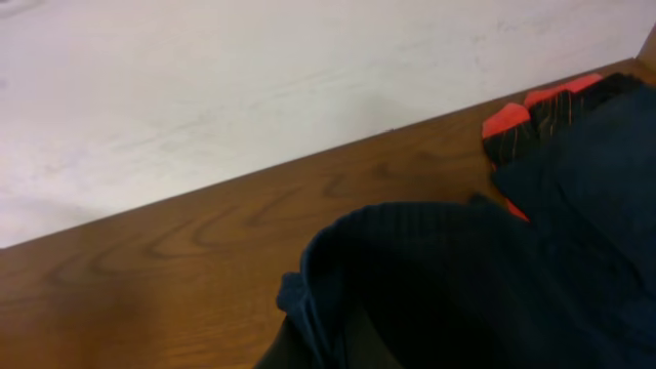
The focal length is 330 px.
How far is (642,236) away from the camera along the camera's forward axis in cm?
34.6

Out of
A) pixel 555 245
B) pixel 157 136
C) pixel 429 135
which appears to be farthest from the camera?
pixel 429 135

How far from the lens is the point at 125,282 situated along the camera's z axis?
0.552 m

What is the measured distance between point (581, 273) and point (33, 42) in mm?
677

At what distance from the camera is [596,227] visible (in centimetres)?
36.7

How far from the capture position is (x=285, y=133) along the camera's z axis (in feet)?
1.836

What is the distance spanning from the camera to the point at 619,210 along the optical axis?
36.8 cm

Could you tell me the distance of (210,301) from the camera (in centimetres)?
49.2

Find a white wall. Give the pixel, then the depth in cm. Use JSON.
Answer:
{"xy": [257, 82], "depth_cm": 47.7}

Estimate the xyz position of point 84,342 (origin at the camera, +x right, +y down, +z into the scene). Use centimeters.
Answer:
(-37.0, 24.7, 50.7)

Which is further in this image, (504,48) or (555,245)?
(504,48)

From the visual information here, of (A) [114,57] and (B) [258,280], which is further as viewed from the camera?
(B) [258,280]

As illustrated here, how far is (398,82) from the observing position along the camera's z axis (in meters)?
0.514

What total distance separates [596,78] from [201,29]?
22.03 inches

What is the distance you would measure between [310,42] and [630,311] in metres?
0.458

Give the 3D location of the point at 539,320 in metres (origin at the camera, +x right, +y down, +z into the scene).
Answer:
(0.224, 0.144, 0.344)

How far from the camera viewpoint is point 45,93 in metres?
0.440

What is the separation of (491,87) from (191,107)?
48.2 centimetres
